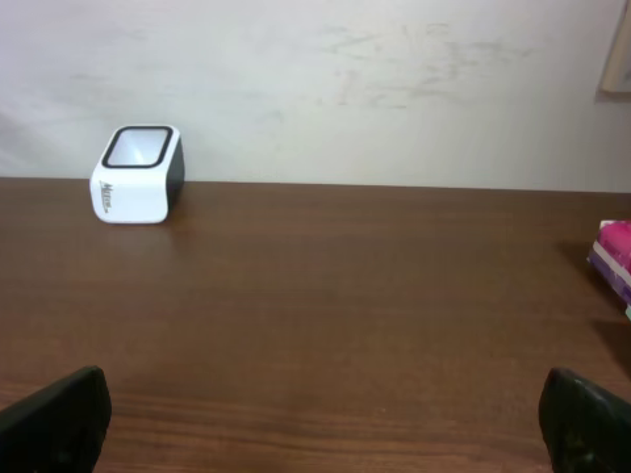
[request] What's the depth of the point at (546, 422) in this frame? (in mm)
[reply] 92
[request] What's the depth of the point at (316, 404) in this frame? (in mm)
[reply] 299
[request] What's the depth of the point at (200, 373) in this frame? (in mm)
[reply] 322
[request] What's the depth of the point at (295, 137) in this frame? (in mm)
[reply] 616
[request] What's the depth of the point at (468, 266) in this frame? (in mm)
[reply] 451
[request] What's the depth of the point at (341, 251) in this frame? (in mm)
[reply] 477
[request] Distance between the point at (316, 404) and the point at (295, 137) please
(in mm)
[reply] 412
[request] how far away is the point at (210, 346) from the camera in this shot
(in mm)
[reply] 347
